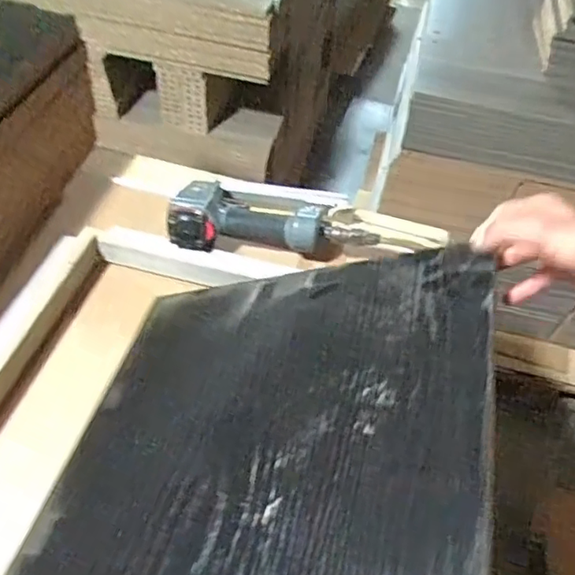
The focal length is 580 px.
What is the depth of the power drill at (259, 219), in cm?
79.7
